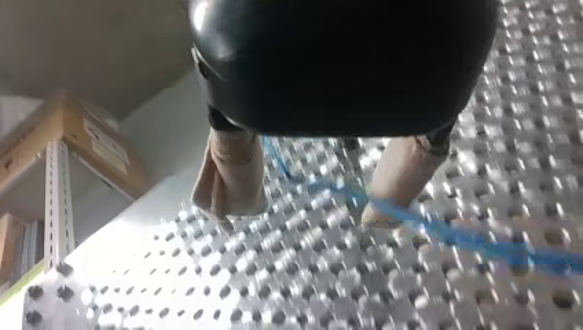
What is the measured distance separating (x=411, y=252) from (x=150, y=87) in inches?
92.25

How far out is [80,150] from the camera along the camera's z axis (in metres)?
1.359

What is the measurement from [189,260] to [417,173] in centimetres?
19.1

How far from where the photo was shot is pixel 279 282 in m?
0.231

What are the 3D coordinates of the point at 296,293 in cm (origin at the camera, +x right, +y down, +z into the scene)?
(0.0, 6.1, 22.1)

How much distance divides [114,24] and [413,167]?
91.39 inches

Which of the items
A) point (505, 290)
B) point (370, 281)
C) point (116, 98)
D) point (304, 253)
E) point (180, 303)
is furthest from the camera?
point (116, 98)

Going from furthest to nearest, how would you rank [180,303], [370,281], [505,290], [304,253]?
[180,303] → [304,253] → [370,281] → [505,290]

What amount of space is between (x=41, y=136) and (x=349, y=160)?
1.447m

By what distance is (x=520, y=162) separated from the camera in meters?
0.207

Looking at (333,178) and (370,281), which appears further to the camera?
(333,178)

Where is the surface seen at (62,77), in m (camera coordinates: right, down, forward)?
(-1.136, -0.488, 2.039)

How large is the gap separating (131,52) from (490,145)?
2.287 m

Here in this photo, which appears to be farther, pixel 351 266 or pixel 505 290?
pixel 351 266

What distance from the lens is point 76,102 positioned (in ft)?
5.632

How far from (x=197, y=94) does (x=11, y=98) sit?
0.803m

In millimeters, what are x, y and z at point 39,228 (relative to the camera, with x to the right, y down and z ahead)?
(-628, 124, 1024)

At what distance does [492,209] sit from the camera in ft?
0.650

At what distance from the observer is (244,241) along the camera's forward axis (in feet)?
0.872

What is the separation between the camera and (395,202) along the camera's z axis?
0.478 feet

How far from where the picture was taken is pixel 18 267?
102.8 centimetres

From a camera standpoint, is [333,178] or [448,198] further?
[333,178]

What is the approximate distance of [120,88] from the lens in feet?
7.283
